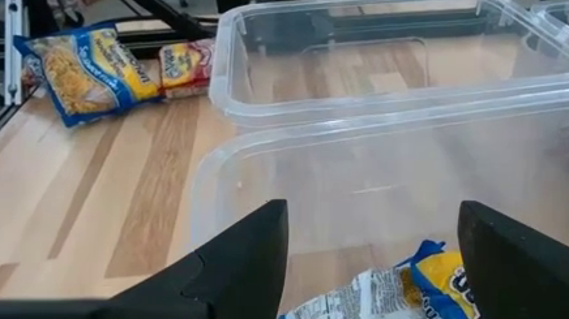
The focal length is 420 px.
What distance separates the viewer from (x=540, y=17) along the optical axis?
1.078 feet

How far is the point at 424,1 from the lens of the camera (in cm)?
38.7

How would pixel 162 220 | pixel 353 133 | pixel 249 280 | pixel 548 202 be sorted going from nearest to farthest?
pixel 249 280, pixel 353 133, pixel 548 202, pixel 162 220

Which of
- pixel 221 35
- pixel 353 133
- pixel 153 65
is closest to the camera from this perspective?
pixel 353 133

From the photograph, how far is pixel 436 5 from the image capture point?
15.34 inches

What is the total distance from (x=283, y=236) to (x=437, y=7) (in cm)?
36.7

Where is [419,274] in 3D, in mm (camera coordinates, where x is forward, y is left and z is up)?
(230, -76, -64)

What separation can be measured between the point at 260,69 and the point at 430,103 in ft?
0.697

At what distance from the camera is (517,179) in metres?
0.265

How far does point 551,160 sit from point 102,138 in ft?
1.529

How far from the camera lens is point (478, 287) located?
0.294ft

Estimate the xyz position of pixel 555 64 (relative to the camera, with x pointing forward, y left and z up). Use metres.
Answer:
(0.291, -0.202, 0.071)

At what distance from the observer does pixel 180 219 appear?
15.57 inches

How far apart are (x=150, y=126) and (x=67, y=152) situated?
0.304 feet

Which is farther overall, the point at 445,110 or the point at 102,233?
the point at 102,233

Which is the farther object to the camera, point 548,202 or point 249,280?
point 548,202

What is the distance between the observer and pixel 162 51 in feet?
2.069

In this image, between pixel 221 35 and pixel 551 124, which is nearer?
pixel 551 124

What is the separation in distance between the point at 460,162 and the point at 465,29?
21.4 cm

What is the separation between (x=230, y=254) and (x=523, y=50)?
0.348m

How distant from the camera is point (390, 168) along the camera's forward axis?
0.810 ft

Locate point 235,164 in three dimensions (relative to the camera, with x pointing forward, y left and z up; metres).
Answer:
(0.215, 0.024, -0.002)

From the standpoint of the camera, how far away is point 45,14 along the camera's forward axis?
66.4cm
